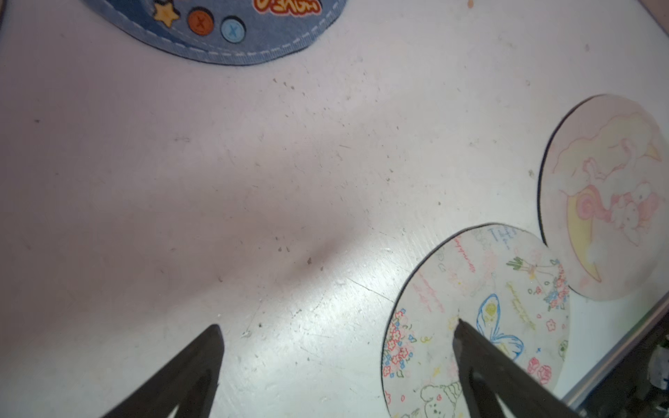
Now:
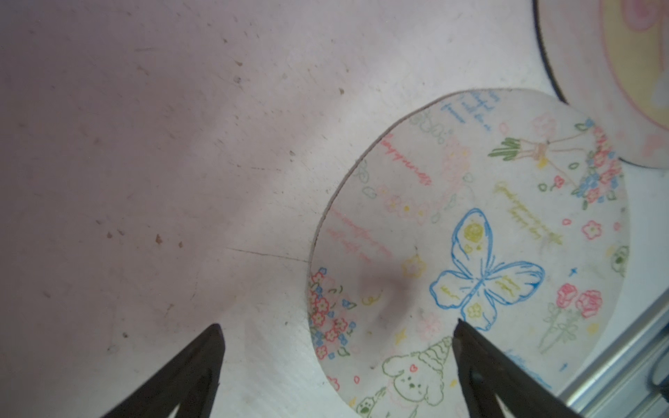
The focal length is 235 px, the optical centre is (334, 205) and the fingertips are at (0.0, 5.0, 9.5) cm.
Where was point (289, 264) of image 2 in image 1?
[382, 300]
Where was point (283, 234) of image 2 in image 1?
[385, 279]
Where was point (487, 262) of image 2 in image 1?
[495, 331]
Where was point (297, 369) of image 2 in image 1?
[364, 381]
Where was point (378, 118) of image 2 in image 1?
[454, 225]
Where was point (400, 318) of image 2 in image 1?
[439, 357]
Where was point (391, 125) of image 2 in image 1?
[460, 231]
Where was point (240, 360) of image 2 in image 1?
[330, 364]
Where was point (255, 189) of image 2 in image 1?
[378, 245]
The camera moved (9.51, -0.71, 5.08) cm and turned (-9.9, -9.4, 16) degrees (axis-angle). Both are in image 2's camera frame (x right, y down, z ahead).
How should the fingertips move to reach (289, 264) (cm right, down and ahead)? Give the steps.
Same point in image 1: (382, 300)
Lens distortion: small
Corrected for the turn = (382, 300) rotated by (9.9, 9.4, -16) degrees = (440, 238)
Parallax in x = 440 - 289 = 151 px
Pixels from centre = 440 - 334 = 106 px
Depth = (focal length * move right - pixels from centre * move ahead) / parallax = (235 * 9.51 - 106 * 5.08) / 151 = (2234.85 - 538.48) / 151 = 1696.37 / 151 = 11.2 cm
Right of the camera: about -2.2 cm
Down from the camera: about 2.6 cm
Offset = (right, down, depth) - fingertips = (-2.2, 2.6, 11.2) - (0.0, 5.0, 9.5) = (-2.2, -2.4, 1.7) cm
If I closed now, would that point be between the fingertips? no
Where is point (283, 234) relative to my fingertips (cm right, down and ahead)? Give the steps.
Same point in image 1: (385, 279)
Lens distortion: small
Corrected for the turn = (385, 279) rotated by (9.9, 9.4, -16) degrees = (438, 217)
Parallax in x = 438 - 283 = 155 px
Pixels from centre = 438 - 334 = 104 px
Depth = (focal length * move right - pixels from centre * move ahead) / parallax = (235 * 9.51 - 104 * 5.08) / 155 = (2234.85 - 528.32) / 155 = 1706.53 / 155 = 11.0 cm
Right of the camera = (x - centre x) * depth / focal length = (283 - 334) * 11.0 / 235 = -2.4 cm
Down from the camera = (y - centre y) * depth / focal length = (234 - 205) * 11.0 / 235 = 1.4 cm
Offset = (right, down, depth) - fingertips = (-2.4, 1.4, 11.0) - (0.0, 5.0, 9.5) = (-2.4, -3.6, 1.5) cm
If I closed now, would that point be between the fingertips? no
